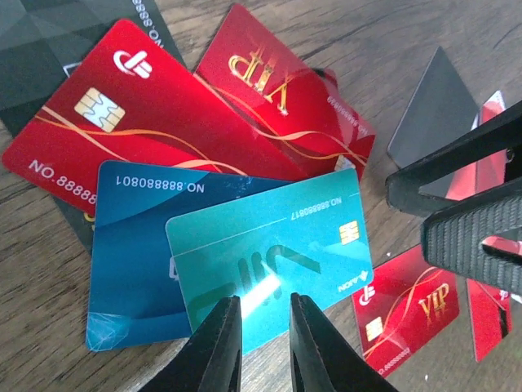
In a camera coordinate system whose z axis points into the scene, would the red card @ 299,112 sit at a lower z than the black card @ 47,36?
no

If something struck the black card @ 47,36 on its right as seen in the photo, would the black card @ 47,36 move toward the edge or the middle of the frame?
the edge

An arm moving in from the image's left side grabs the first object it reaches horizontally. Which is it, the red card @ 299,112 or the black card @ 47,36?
the black card

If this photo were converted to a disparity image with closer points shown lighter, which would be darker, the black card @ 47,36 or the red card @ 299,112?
the red card

